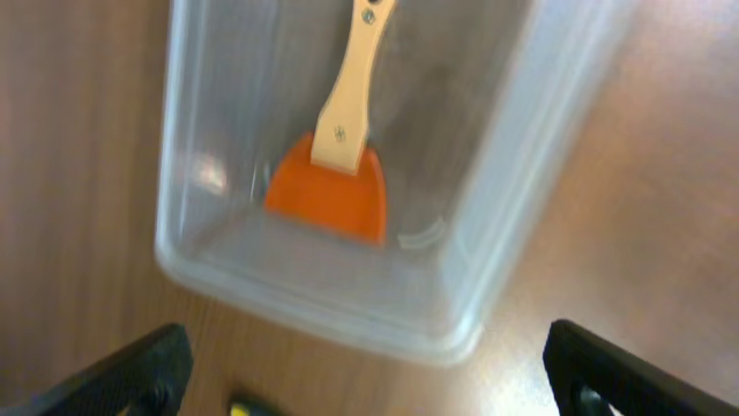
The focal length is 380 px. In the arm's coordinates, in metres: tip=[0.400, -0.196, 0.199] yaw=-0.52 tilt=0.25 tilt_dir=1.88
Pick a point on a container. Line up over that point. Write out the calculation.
Container: pixel (491, 64)
Spot straight below the gripper: (419, 178)
Error right in the picture: about 0.046 m
Error up in the picture: about 0.083 m
Picture right, in the arm's axes = (cos(yaw), sin(yaw)) = (cos(-0.52), sin(-0.52)) = (0.868, -0.497)
Picture up, in the arm's axes = (-sin(yaw), cos(yaw)) = (0.497, 0.868)
Move = error right * picture right + error up * picture up = 0.046 * (0.868, -0.497) + 0.083 * (0.497, 0.868) = (0.081, 0.049) m
New position = tip + move = (0.400, -0.196) + (0.081, 0.049) = (0.481, -0.147) m
Distance to move = sqrt(0.081^2 + 0.049^2) = 0.095 m
Lined up before moving (within 0.02 m)? 0.095 >= 0.02, so no
